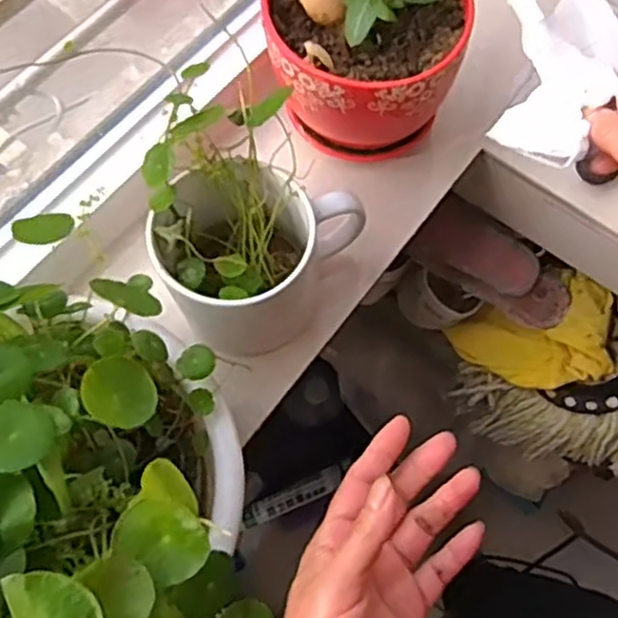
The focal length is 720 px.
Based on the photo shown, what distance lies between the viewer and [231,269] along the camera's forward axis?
18.62 inches

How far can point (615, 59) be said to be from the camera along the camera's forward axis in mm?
381

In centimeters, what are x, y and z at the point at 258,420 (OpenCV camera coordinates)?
(-3.3, 7.7, 52.5)

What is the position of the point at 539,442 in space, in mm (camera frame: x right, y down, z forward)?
(255, 146, 776)

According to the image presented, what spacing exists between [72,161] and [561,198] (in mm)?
379

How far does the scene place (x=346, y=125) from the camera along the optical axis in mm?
521

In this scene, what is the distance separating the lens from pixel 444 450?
40.6 centimetres

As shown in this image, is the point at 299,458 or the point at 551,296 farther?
the point at 299,458

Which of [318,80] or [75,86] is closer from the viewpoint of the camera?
[318,80]

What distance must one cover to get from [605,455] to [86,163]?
1.925ft

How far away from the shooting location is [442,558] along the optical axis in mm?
397

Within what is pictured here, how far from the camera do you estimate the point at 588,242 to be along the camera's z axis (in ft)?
1.983

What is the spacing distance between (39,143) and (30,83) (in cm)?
7.1

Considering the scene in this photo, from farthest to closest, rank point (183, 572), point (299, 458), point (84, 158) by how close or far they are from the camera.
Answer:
1. point (299, 458)
2. point (84, 158)
3. point (183, 572)

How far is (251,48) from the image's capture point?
0.558 meters

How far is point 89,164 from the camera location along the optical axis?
537 mm

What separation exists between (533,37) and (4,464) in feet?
1.119

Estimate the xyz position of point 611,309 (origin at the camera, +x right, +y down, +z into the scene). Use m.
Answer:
(0.333, 0.000, 0.757)

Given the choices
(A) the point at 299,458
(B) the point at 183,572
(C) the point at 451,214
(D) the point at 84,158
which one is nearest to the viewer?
(B) the point at 183,572

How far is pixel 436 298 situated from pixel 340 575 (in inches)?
17.06

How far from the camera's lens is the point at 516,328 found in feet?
2.550

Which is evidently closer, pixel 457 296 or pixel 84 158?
pixel 84 158

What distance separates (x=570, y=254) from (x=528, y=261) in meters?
0.079
